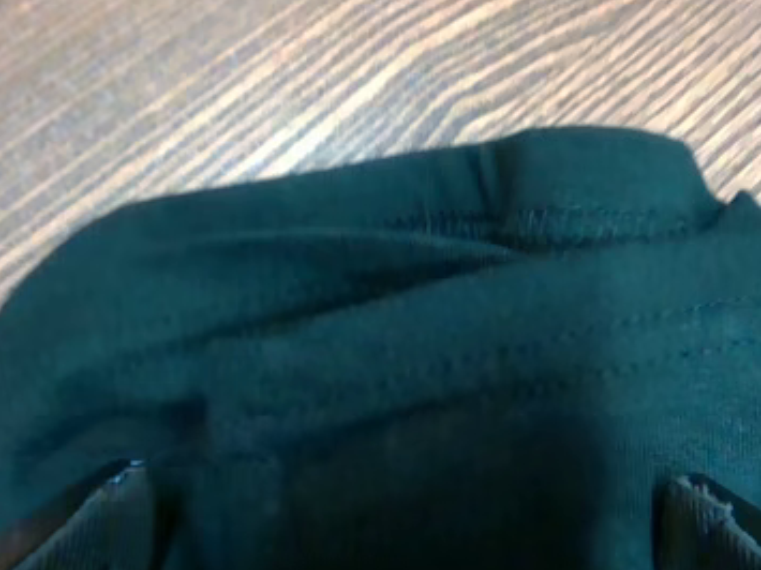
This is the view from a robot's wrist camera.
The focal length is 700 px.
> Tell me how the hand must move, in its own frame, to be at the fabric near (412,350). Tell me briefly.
0.1cm to the right, 1.4cm up and 1.6cm forward to reach the fabric near (412,350).
